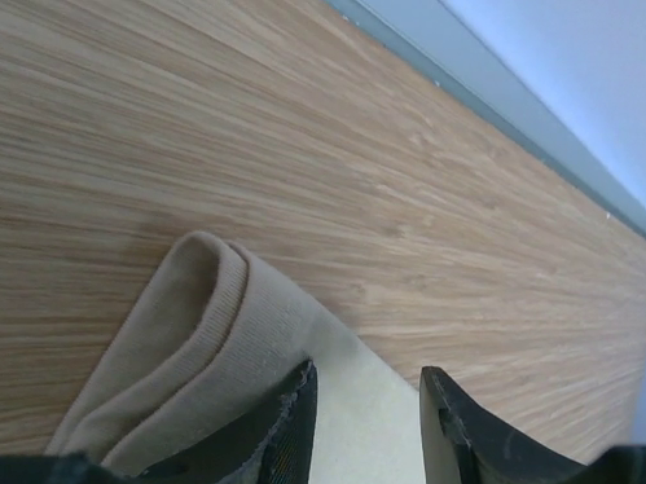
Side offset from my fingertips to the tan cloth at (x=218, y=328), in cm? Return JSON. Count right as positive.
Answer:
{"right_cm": -3.4}
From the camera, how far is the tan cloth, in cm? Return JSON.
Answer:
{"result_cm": 11.6}
